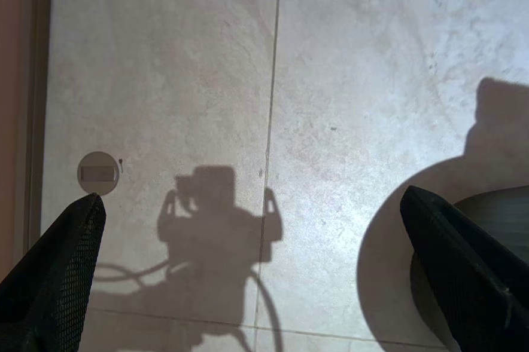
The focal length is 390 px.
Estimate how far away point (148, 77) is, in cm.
50.1
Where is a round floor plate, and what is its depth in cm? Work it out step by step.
Pixel: (98, 173)
Edges: (77, 168), (120, 177)
Apparent size = sqrt((120 - 77)^2 + (177 - 168)^2) = 44 px
Actual size: about 6.1 cm
Depth = focal length * actual size / apparent size = 390 * 6.1 / 44 = 54.1 cm
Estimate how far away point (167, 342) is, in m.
0.510
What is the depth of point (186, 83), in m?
0.493
